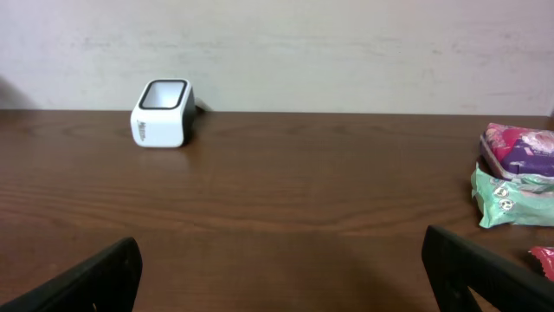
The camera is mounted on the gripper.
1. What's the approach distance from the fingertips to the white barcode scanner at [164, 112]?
37 cm
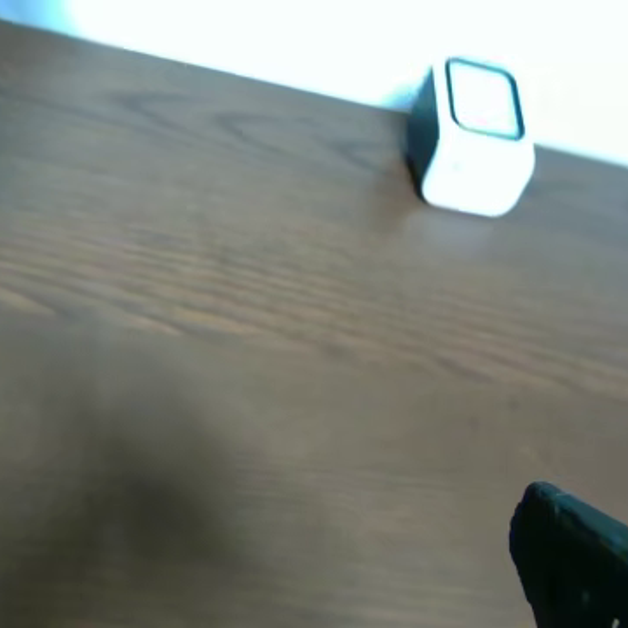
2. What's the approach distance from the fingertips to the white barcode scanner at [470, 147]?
40 cm
